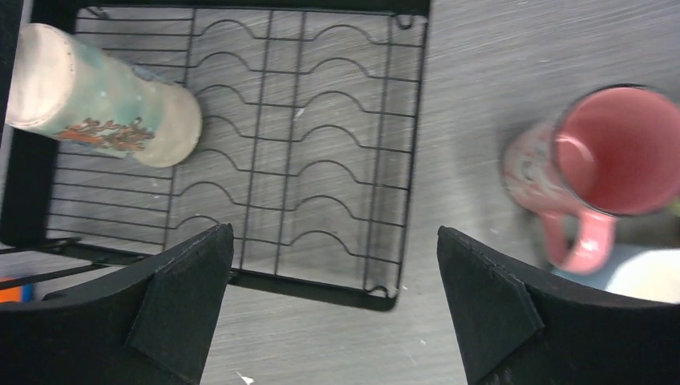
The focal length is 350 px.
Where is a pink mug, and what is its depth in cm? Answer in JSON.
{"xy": [591, 164], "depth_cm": 31.8}
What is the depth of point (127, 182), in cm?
38.3
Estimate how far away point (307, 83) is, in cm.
35.7
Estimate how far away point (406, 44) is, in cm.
34.3
